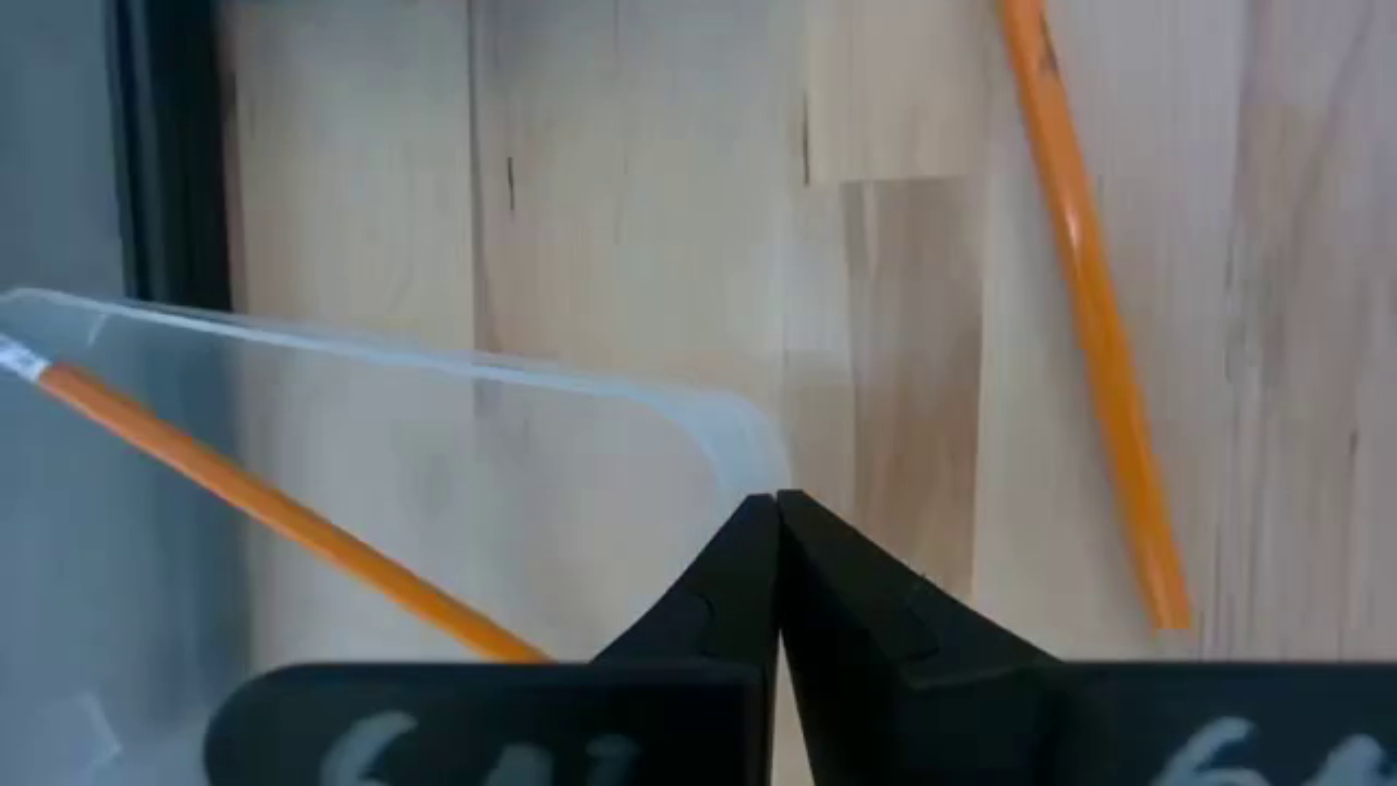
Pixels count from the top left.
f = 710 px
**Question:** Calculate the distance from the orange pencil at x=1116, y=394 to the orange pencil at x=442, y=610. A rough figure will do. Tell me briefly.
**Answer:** Somewhere around 163 millimetres.

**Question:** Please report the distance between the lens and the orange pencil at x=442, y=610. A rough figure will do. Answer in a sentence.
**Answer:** It's 179 millimetres away.

